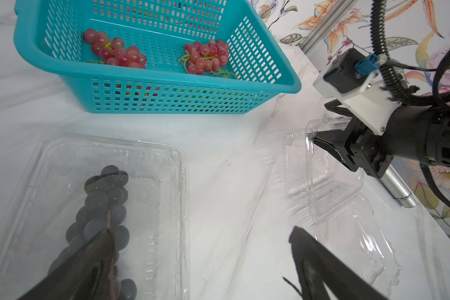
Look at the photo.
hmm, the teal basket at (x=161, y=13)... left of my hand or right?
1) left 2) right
1
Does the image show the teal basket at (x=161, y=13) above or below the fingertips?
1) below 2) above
2
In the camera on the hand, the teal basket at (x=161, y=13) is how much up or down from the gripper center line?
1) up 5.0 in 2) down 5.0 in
1
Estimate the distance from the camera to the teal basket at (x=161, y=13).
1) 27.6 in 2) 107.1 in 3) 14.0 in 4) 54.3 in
3
